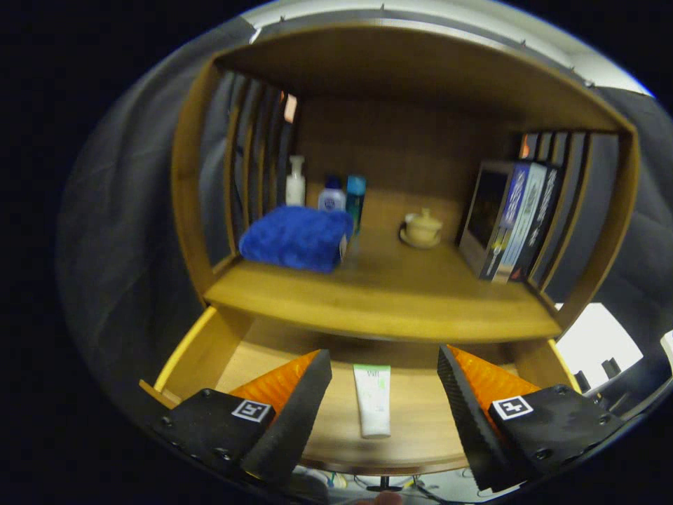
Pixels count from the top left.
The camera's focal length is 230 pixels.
How far back from the lens is the wooden counter near (x=387, y=294)? -> about 30.8 centimeters
How far back from the lens is pixel (x=291, y=306)? -> about 27.6 centimeters
How far back from the lens is the white plastic tube near (x=372, y=400)? -> about 24.3 centimeters
How far back from the lens is the pulled-out wooden drawer near (x=201, y=351)? -> about 24.2 centimeters
How far back from the lens is pixel (x=260, y=346)? -> about 33.4 centimeters
How far back from the lens is pixel (x=426, y=168)? -> about 46.9 centimeters
What distance is pixel (x=346, y=147) from the camera at? -> about 48.6 centimeters
